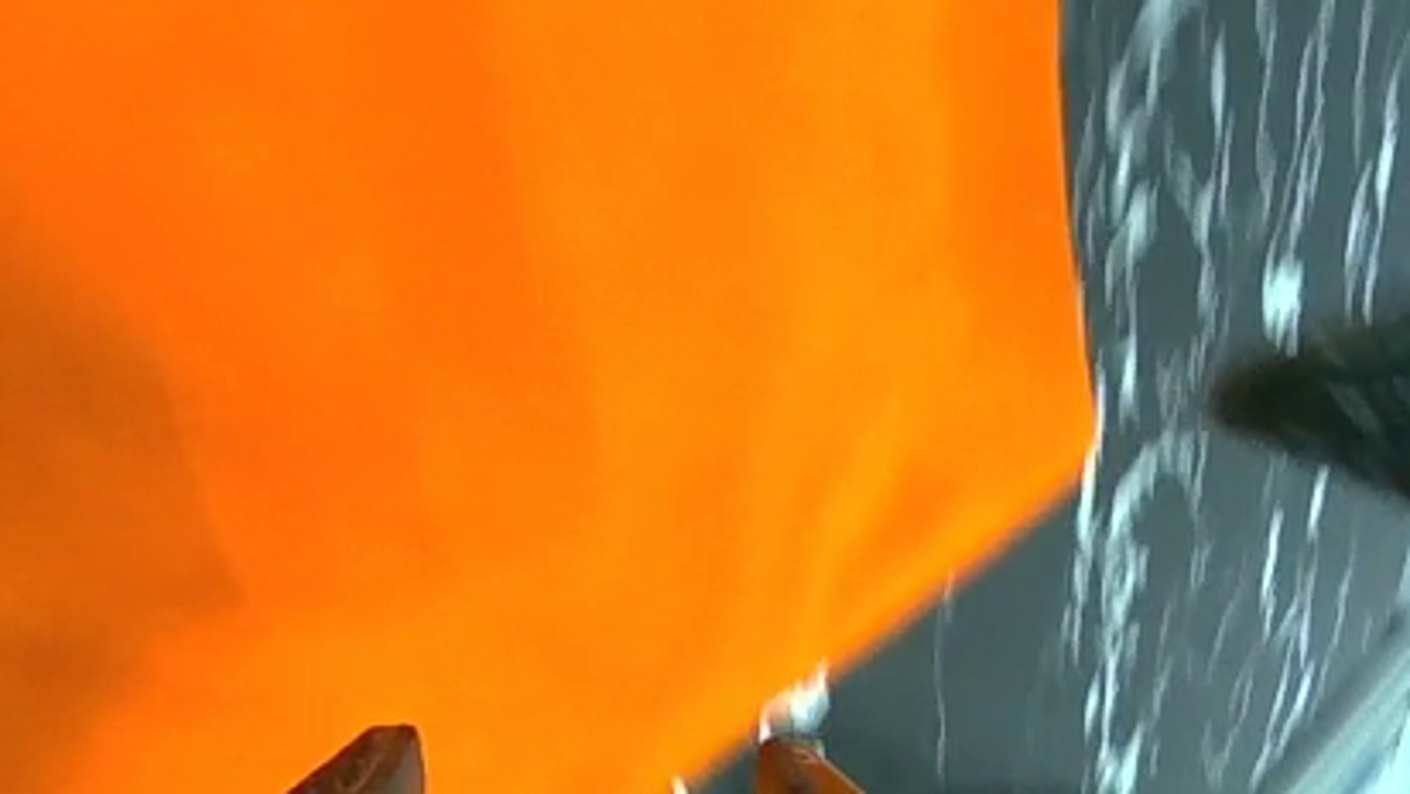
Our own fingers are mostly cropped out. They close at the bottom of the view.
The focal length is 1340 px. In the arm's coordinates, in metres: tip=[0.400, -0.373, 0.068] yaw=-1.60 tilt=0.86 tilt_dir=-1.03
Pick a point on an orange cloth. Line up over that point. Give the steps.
Orange cloth: at (200, 272)
Where the gripper would land: (357, 633)
Offset right in the image ≈ -0.016 m
Offset up in the image ≈ 0.050 m
Image right, in the arm's axes = (cos(yaw), sin(yaw)) = (cos(-1.60), sin(-1.60)) = (-0.029, -1.000)
Image up, in the arm's axes = (-sin(yaw), cos(yaw)) = (1.000, -0.029)
Move = offset right × image right + offset up × image up = -0.016 × (-0.029, -1.000) + 0.050 × (1.000, -0.029) = (0.050, 0.015) m
New position = tip + move = (0.400, -0.373) + (0.050, 0.015) = (0.450, -0.358) m
Length of the move = √(0.050² + 0.015²) = 0.052 m
Already lined up (within 0.02 m)? 0.052 ≥ 0.02, so no
